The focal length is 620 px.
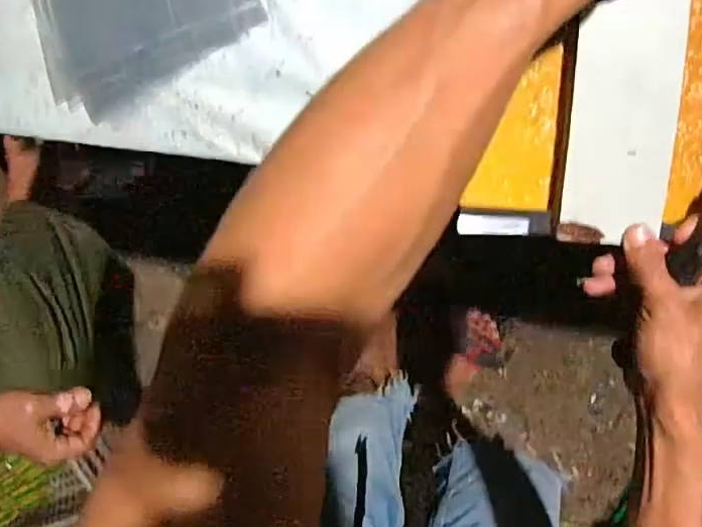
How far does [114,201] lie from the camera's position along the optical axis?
3.068ft

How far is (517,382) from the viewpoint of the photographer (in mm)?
1191

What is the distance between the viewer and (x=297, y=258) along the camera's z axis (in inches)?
7.76

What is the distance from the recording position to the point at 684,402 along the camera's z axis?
332 millimetres

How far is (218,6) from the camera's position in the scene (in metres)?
0.373

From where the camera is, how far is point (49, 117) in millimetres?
403

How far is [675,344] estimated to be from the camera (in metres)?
0.330

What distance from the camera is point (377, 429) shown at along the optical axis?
67.1 cm

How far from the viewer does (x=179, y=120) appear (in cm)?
40.3
